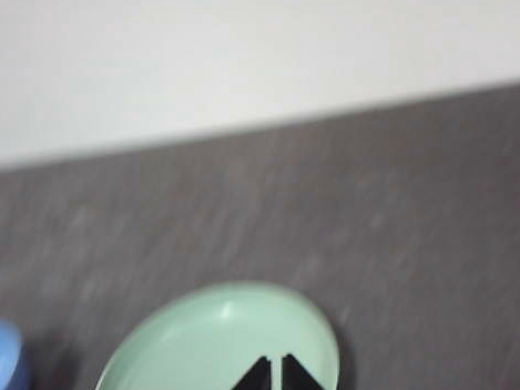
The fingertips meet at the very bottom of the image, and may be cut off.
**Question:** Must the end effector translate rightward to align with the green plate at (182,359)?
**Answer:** Nope

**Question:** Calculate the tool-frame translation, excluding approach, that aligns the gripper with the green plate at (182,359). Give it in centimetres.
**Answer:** 8.1 to the left, then 17.6 down

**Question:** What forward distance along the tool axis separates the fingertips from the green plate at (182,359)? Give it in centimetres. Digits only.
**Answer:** 27.3

